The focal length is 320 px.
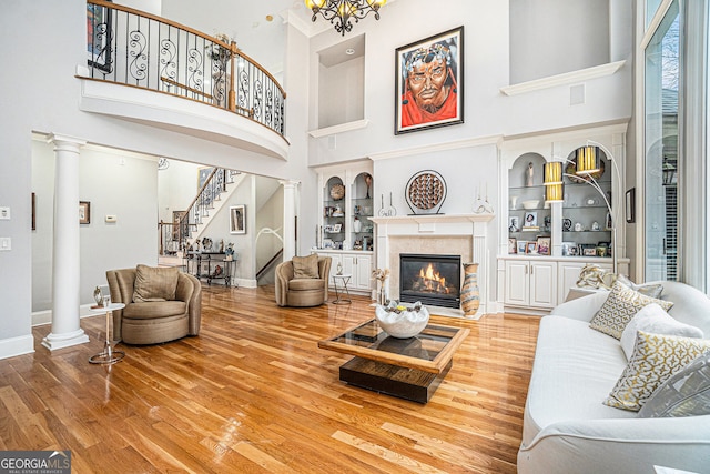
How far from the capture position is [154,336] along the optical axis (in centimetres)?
374

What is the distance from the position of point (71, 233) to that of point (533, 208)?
655 cm

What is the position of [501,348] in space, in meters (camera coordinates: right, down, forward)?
(1.67, 1.26, 3.67)

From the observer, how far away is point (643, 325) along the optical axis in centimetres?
199

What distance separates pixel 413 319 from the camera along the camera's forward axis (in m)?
2.79

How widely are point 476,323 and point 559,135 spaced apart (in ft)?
10.7

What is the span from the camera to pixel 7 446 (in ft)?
6.40

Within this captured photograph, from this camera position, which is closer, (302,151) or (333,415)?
(333,415)

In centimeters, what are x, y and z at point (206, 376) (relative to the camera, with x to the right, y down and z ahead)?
(-135, 127, 294)

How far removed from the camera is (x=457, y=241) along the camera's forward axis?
18.2ft

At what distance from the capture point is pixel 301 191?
285 inches

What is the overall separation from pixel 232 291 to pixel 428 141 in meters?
5.38

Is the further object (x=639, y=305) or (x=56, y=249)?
(x=56, y=249)

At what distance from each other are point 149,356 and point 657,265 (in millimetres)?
5585

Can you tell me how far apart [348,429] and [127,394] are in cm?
187

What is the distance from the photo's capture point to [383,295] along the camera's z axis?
19.7ft

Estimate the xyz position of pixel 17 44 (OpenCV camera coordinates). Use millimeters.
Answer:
(-3587, -2038, 3426)

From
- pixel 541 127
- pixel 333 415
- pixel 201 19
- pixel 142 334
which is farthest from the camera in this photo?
pixel 201 19

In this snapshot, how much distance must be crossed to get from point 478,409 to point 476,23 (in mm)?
5827

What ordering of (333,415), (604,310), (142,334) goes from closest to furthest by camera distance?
(333,415)
(604,310)
(142,334)

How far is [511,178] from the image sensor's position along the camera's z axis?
5.68 m

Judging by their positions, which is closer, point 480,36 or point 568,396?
point 568,396

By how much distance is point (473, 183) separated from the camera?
547 cm
